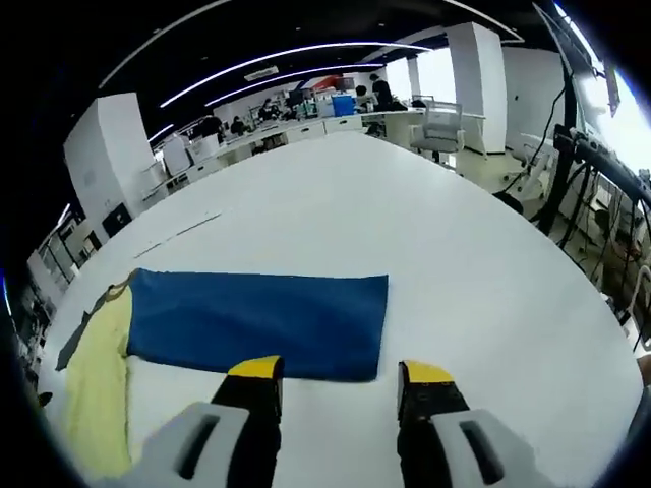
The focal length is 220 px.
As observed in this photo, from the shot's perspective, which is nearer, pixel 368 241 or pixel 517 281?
pixel 517 281

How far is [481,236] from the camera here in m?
0.183

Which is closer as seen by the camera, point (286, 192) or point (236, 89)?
point (286, 192)

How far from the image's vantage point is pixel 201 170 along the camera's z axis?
1.770 m

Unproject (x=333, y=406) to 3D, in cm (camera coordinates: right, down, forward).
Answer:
(-0.2, 8.5, 10.5)

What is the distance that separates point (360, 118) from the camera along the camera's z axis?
189.5 cm

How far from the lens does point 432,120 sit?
1881 millimetres

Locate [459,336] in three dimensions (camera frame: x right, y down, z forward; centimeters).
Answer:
(8.1, 5.0, 12.0)

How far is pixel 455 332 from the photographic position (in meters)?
0.122

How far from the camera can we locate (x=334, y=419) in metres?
0.099

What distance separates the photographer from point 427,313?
13.9cm

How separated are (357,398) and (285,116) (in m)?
6.149

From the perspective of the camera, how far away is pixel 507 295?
0.423ft

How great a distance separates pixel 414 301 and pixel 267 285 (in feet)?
0.421

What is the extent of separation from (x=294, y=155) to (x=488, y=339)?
0.658 m

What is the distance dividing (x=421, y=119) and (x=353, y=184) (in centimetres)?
239.3

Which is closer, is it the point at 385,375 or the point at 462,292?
the point at 385,375

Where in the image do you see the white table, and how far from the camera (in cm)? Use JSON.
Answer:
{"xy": [437, 255], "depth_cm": 17.7}
